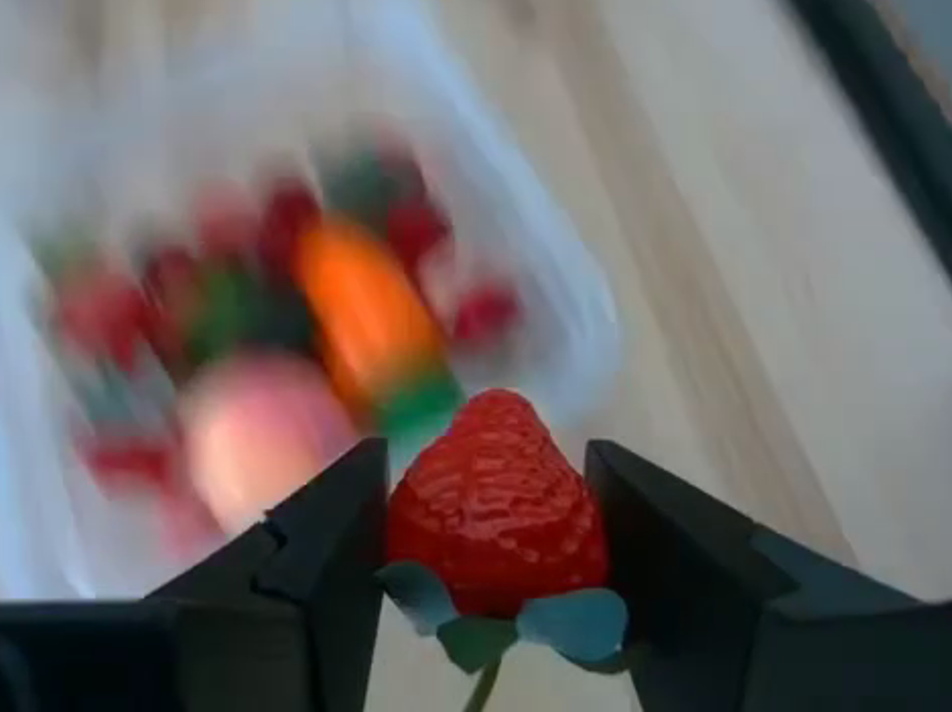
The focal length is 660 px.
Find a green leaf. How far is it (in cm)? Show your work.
Position in the image: (575, 621)
Endpoints: (516, 625), (626, 625)
Size in the image = 626 - 516 = 110 px
Physical size ≈ 1.3 cm
Depth = focal length * physical size / size in the image = 660 * 1.3 / 110 = 7.8 cm
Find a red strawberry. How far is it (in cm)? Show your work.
Position in the image: (494, 512)
Endpoints: (433, 445), (539, 597)
Size in the image = sqrt((539 - 433)^2 + (597 - 445)^2) = 185 px
Physical size ≈ 2.4 cm
Depth = focal length * physical size / size in the image = 660 * 2.4 / 185 = 8.6 cm
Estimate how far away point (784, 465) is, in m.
0.202
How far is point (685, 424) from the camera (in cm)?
21.1
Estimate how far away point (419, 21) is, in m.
0.295
